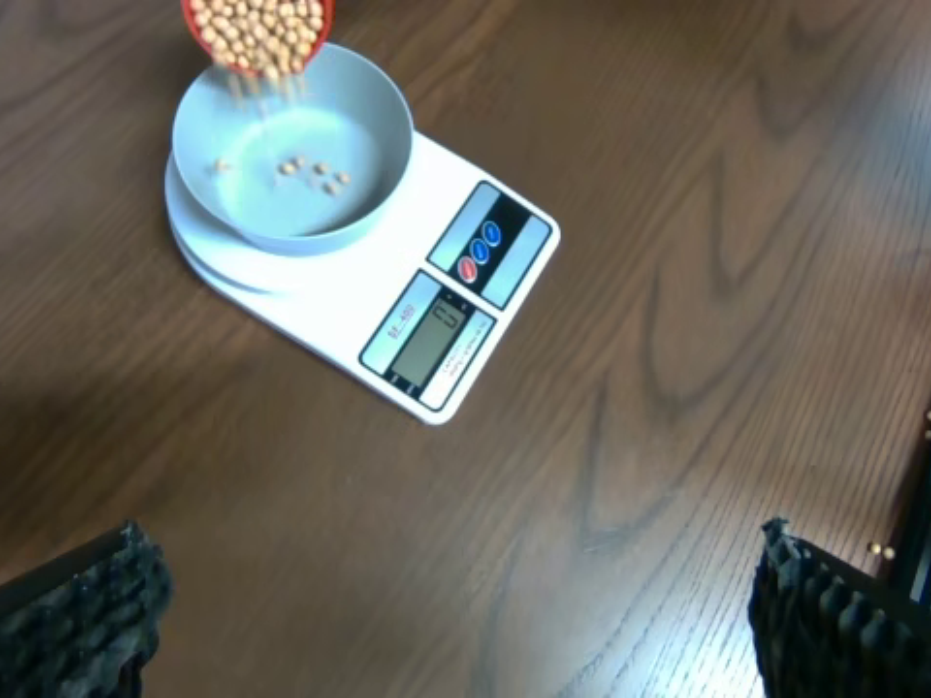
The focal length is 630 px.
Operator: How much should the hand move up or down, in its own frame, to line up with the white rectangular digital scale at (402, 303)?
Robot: 0.064 m down
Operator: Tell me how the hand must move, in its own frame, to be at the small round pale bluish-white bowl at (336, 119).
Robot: 0.075 m to the left, then 0.032 m up, then 0.318 m forward
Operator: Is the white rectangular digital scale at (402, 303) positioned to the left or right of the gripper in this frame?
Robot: Left
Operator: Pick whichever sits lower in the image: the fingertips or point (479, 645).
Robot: Point (479, 645)
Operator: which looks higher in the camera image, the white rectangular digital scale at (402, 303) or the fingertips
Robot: The white rectangular digital scale at (402, 303)
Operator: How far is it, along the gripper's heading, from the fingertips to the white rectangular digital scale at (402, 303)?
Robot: ~0.268 m
